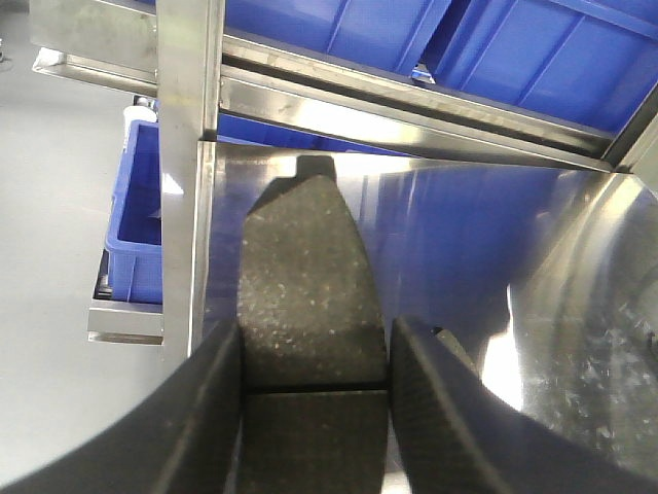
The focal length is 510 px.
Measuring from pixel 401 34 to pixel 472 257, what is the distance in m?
0.302

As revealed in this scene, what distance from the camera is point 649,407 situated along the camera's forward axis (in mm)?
436

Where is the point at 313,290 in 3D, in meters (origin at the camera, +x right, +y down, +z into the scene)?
(-0.001, 0.014, 0.110)

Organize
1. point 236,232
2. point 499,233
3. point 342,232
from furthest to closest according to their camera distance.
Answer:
point 499,233 → point 236,232 → point 342,232

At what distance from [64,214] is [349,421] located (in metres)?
1.592

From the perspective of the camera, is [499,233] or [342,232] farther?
[499,233]

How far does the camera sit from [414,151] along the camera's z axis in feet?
2.171

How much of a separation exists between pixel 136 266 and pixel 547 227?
0.625 m

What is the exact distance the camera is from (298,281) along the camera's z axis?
0.111m

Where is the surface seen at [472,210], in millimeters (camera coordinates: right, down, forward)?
(178, -16, 586)

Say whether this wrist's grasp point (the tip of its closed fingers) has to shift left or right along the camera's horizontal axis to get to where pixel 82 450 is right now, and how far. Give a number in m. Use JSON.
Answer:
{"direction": "left", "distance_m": 0.032}

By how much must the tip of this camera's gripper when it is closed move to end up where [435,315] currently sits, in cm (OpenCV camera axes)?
(10.5, 5.2, 33.8)

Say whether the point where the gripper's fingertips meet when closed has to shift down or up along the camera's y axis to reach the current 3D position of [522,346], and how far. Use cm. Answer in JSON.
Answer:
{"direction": "down", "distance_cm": 7.9}

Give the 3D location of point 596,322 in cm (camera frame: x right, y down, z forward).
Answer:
(27.0, 9.5, 49.5)

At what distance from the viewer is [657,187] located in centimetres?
82.8

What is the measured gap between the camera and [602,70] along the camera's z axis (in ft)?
2.328

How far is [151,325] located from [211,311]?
0.547 meters

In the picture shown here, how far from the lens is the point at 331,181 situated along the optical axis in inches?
5.06

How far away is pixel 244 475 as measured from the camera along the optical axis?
11.6 centimetres

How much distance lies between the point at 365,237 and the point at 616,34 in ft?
1.495

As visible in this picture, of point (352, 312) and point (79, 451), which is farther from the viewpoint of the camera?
point (352, 312)

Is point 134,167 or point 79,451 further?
point 134,167

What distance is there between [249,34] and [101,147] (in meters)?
1.356

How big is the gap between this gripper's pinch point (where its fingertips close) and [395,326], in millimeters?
19

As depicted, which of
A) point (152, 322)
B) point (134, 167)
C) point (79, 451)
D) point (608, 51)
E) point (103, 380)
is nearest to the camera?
point (79, 451)

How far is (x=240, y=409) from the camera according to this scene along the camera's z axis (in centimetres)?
11.0

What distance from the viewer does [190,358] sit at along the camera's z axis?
9.5cm
